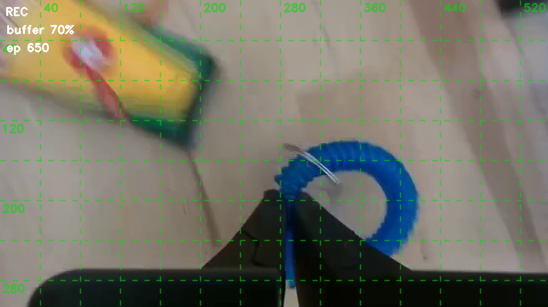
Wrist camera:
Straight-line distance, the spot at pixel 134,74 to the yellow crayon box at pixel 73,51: 0.8 inches.
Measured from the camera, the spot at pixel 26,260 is 4.3 inches away.
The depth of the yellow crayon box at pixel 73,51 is 3.9 inches.
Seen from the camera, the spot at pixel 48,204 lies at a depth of 4.4 inches.
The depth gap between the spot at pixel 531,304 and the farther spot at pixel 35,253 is 3.0 inches.
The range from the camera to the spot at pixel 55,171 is 4.4 inches.
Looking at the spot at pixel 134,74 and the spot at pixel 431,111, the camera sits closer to the spot at pixel 134,74.
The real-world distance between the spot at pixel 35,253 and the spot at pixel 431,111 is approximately 6.6 inches.
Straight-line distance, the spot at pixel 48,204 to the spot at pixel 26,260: 0.8 inches.
